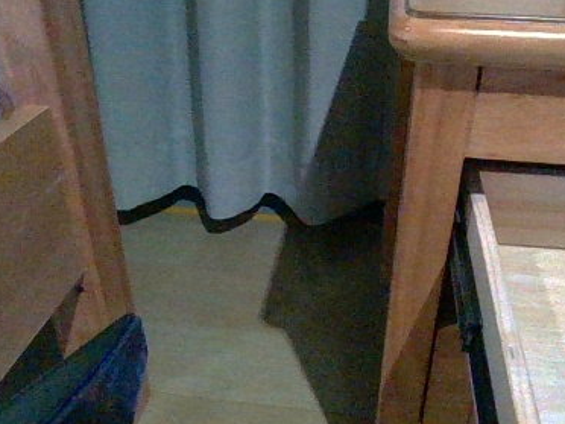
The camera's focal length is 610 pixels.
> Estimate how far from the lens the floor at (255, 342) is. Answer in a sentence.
The camera sees the floor at (255, 342) at a depth of 795 mm.
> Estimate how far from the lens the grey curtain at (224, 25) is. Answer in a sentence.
The camera sees the grey curtain at (224, 25) at a depth of 822 mm.
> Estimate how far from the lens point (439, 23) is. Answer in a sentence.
The camera sees point (439, 23) at a depth of 325 mm.
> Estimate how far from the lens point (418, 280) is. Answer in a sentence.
The camera sees point (418, 280) at a depth of 429 mm.
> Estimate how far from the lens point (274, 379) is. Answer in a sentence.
The camera sees point (274, 379) at a depth of 741 mm.
